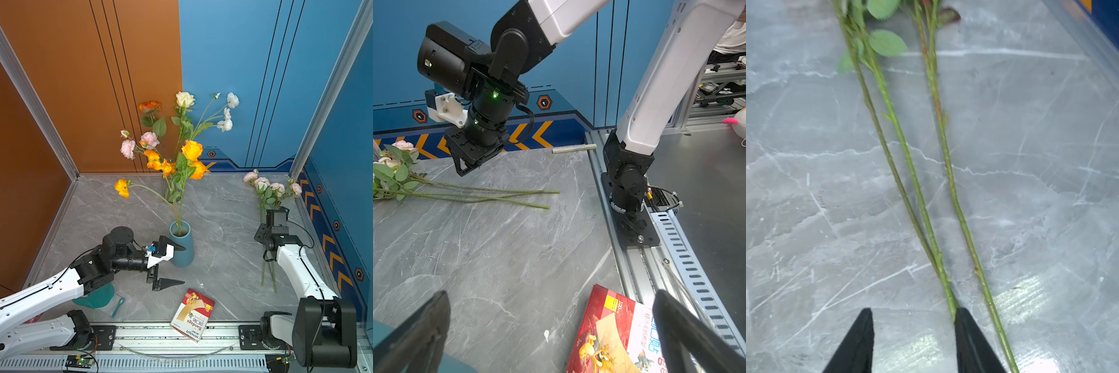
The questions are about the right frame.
<question>Work out how long the leaves seen at <886, 42> is. Measure in mm. Roughly is fine.</question>
<answer>about 32 millimeters</answer>
